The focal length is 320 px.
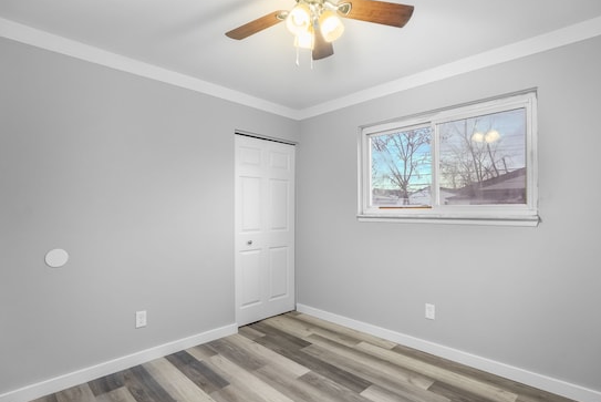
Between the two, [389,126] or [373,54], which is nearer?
[373,54]

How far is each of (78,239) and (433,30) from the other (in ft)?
9.56

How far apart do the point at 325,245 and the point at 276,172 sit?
3.39 feet

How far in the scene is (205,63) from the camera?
271 centimetres

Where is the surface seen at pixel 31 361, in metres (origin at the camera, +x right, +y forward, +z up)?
(-1.78, 2.13, -1.06)

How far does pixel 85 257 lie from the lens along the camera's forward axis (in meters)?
2.37

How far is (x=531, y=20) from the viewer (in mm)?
2087

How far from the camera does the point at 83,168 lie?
2.37 metres

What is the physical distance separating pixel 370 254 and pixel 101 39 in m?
2.89

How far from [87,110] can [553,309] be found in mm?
3626

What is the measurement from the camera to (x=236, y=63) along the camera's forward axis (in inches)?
106

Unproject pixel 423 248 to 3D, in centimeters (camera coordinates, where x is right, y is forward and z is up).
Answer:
(109, 285, -42)

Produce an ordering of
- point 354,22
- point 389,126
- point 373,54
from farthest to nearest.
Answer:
point 389,126 → point 373,54 → point 354,22

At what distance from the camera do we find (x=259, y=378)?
2.40m

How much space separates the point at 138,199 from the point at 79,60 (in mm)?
1103

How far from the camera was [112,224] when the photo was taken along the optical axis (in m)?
2.50

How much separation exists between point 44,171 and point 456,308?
3264 millimetres

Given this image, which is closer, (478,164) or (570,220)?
(570,220)

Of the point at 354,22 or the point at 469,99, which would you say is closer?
the point at 354,22

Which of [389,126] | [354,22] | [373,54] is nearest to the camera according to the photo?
[354,22]

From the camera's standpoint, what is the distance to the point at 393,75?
2.94m

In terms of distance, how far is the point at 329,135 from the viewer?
3640 millimetres

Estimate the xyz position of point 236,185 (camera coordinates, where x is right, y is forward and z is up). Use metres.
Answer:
(-0.68, 3.43, 0.17)
